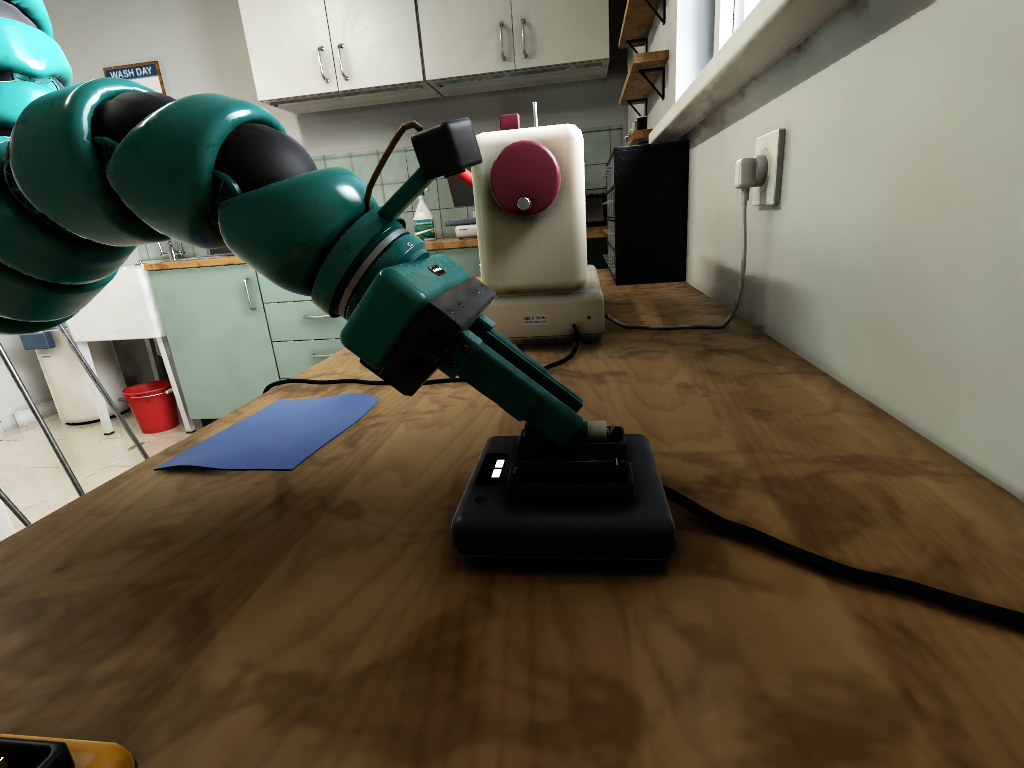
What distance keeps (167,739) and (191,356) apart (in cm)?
278.8

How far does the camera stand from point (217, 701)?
195 millimetres

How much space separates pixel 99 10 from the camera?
8.749 feet

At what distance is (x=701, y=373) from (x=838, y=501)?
253 mm

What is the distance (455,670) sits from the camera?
0.20 meters

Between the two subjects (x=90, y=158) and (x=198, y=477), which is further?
(x=198, y=477)

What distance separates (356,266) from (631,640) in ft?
0.72

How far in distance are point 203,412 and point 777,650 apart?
296.0 cm

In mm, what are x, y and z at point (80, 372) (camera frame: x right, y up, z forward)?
(-2448, 65, 2916)

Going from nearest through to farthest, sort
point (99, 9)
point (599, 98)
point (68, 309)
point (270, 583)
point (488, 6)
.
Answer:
1. point (270, 583)
2. point (68, 309)
3. point (488, 6)
4. point (599, 98)
5. point (99, 9)

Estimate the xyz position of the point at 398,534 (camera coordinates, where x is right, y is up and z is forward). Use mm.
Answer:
(-65, -86, 293)

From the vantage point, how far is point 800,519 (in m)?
0.28

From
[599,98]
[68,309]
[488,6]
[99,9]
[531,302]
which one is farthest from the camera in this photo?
[99,9]

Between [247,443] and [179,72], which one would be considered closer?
[247,443]

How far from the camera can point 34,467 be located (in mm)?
2446

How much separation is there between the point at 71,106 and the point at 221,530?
241 mm

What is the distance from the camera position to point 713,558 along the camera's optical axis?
9.94 inches

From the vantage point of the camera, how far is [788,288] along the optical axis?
0.60 meters

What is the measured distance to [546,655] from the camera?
0.20 m

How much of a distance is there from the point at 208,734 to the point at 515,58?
2527mm

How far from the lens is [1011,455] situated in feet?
0.95

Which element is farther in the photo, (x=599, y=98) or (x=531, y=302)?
(x=599, y=98)

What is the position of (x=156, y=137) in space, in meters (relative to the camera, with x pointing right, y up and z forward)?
(-0.175, 0.121, 0.253)
